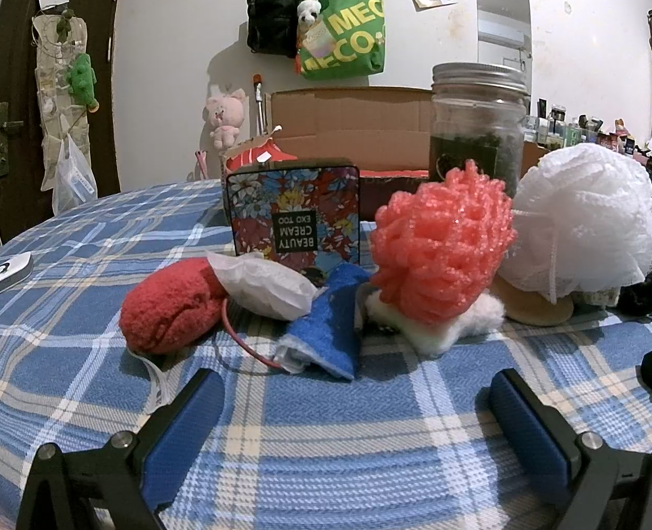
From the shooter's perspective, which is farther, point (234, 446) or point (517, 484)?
point (234, 446)

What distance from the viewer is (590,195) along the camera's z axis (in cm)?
9.7

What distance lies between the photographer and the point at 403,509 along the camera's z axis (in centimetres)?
6.5

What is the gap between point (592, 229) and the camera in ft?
0.320

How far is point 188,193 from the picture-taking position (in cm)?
42.6

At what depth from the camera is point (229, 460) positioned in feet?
0.270

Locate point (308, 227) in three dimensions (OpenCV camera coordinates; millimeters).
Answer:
(-9, -19, 166)

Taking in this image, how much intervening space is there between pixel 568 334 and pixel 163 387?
0.606 ft

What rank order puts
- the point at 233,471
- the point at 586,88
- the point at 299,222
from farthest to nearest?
the point at 586,88 → the point at 299,222 → the point at 233,471

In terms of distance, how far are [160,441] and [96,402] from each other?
0.062m

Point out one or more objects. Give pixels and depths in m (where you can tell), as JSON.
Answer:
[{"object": "red cord", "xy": [233, 333]}, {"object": "coral mesh puff", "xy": [439, 247]}, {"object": "blue plaid cloth", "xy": [335, 441], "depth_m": 0.089}, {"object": "glass jar", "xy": [476, 127]}, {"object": "white mesh puff", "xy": [586, 216]}]

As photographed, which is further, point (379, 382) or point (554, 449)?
point (379, 382)

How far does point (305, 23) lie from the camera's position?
90.1 cm

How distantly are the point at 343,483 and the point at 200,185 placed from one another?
49.5 cm

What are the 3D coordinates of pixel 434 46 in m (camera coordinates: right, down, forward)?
(0.440, -0.957, 1.098)

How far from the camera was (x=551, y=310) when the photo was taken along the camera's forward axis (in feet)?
0.443

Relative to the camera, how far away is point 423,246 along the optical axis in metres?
0.092

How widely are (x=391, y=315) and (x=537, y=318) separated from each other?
7.7cm
